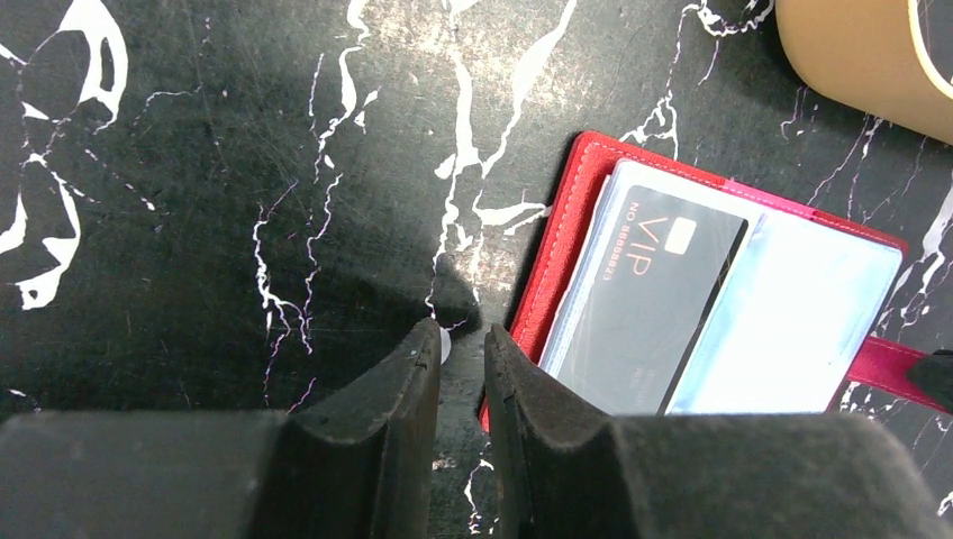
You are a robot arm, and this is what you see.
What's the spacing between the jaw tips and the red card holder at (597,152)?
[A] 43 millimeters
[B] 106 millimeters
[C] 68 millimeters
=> C
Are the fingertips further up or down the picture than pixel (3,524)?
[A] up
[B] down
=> A
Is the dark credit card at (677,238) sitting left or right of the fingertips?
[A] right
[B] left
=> A
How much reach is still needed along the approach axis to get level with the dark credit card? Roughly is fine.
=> 26 millimeters
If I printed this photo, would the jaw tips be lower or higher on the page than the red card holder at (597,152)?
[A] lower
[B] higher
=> A
